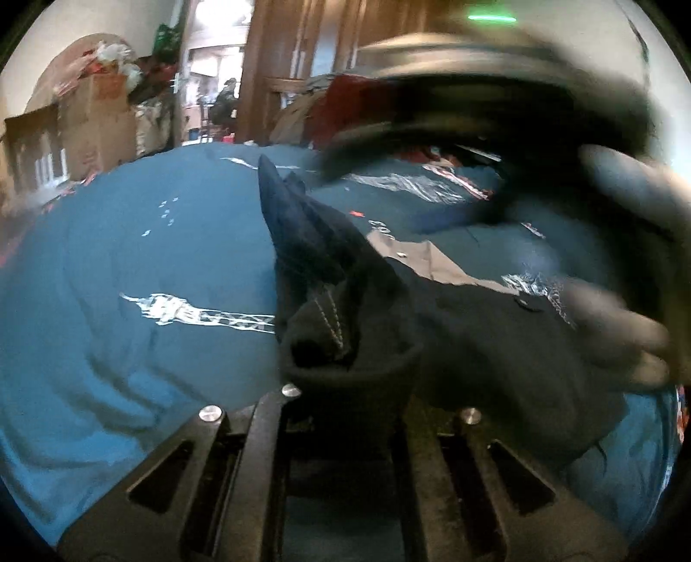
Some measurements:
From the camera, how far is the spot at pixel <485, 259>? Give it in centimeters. Around 45.5 cm.
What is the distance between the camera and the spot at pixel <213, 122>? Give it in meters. Around 1.689 m.
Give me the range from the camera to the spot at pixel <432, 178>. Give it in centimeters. Around 98.6 cm.
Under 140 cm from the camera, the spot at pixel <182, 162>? Yes.
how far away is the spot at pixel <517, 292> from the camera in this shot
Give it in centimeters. Around 38.5 cm.
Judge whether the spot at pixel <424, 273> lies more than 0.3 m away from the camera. Yes.
